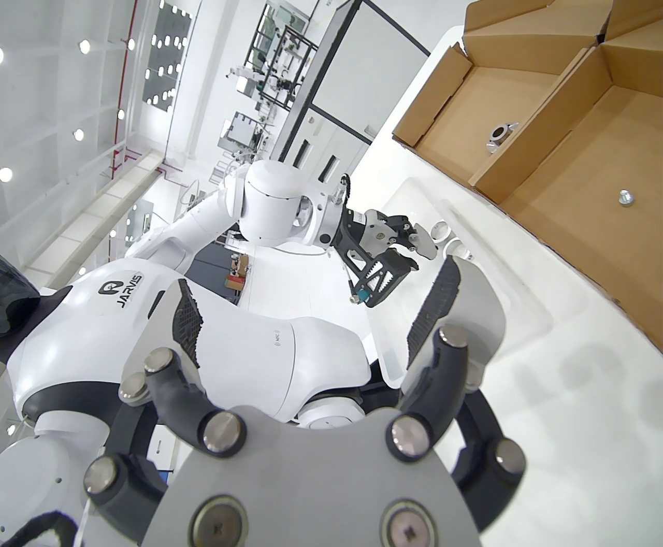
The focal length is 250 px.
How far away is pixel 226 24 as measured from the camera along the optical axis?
176.78 inches

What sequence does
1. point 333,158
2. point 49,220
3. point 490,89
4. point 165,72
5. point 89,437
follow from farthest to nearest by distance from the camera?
point 165,72, point 49,220, point 333,158, point 490,89, point 89,437

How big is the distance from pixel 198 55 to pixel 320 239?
255.21 inches

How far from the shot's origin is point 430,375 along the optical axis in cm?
6.7

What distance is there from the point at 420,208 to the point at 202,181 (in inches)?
253.29

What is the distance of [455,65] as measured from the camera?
1.638 ft

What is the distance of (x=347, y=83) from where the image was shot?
88.4cm

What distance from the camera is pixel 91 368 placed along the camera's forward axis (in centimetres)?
32.6

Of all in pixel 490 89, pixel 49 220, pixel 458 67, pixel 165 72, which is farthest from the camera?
pixel 165 72

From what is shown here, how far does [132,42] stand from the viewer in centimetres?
434.1

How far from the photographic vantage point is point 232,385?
442mm

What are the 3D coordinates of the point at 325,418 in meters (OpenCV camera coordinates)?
(0.015, 0.290, 0.462)

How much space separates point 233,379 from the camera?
17.48 inches

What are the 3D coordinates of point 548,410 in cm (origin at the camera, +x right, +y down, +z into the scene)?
(25.3, 15.7, 24.5)

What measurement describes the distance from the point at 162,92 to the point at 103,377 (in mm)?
6748

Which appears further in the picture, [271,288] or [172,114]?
[172,114]

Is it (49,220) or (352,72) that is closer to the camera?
(352,72)

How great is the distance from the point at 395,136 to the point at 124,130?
6734 millimetres

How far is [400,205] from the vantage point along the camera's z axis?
0.46 m

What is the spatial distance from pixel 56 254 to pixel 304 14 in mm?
6493

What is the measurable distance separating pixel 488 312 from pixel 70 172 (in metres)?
6.50

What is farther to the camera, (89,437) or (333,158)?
(333,158)

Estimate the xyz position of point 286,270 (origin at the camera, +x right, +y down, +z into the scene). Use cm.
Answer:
(-46.1, 7.6, 369.2)
